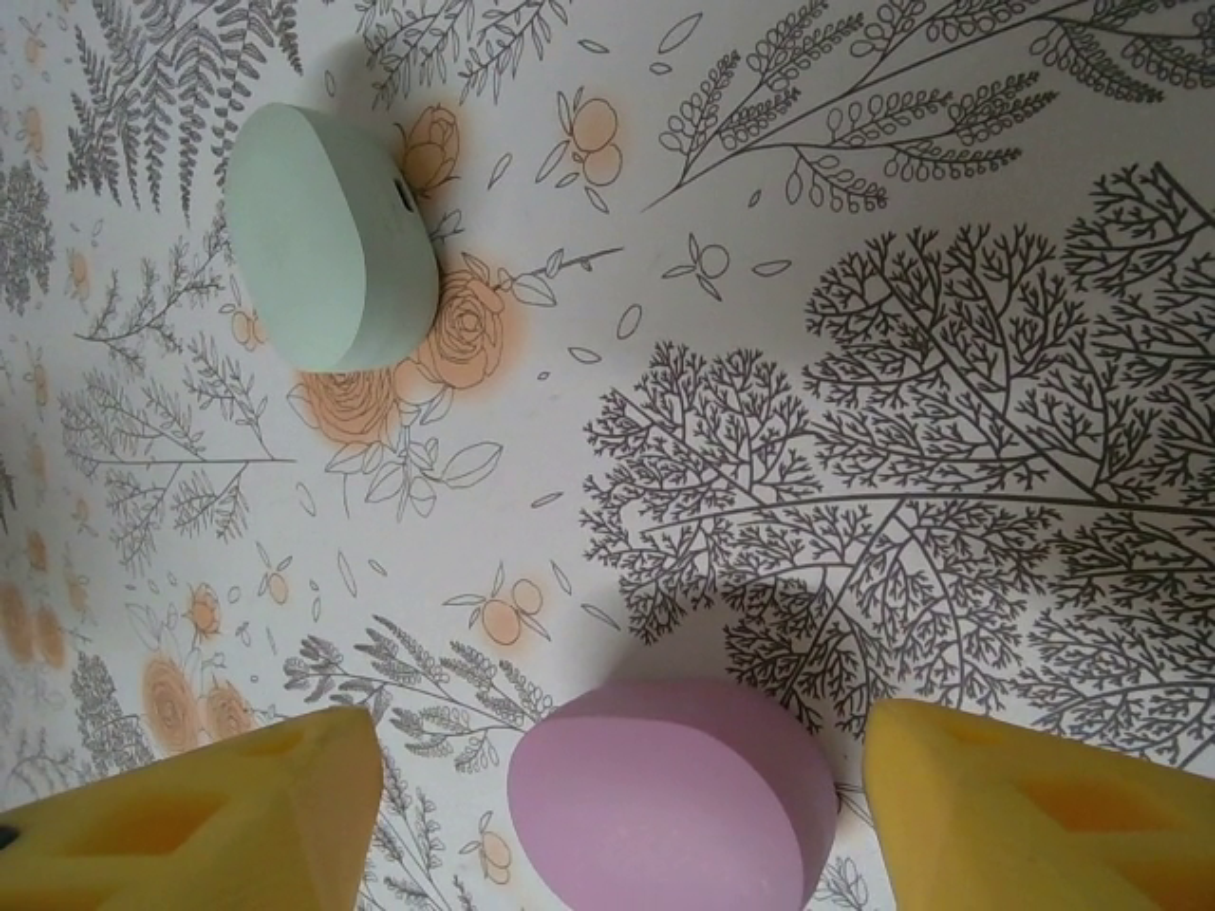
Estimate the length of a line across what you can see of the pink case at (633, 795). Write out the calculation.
Physical size ≈ 6.0 cm
Edge pixels: (507, 795), (836, 795)
Apparent size = 836 − 507 = 329 px
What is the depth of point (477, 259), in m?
0.161
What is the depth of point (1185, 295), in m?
0.095
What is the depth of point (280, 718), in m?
0.230
